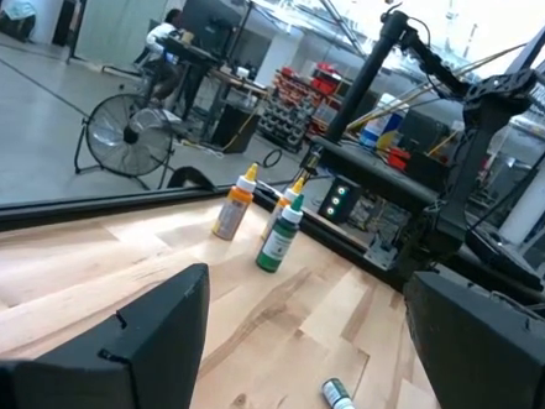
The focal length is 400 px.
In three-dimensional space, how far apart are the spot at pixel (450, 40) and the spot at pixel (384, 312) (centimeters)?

A straight line from the spot at pixel (450, 40) to the spot at pixel (384, 312) would be 435.5 centimetres long.

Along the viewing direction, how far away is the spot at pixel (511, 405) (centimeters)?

The range from the camera to the spot at pixel (511, 405) is 6.7 centimetres.

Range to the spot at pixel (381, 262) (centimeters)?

The spot at pixel (381, 262) appears at a camera distance of 83.0 centimetres.

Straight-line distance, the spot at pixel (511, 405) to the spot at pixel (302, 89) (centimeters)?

Straight-line distance, the spot at pixel (511, 405) to the spot at pixel (302, 89): 430.4 centimetres.

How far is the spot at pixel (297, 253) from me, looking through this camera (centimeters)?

The range from the camera to the spot at pixel (297, 253) is 72.6 centimetres.

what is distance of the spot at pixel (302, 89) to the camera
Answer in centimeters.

The picture puts the spot at pixel (302, 89) at a depth of 418.4 centimetres.

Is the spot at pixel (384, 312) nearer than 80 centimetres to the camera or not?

yes

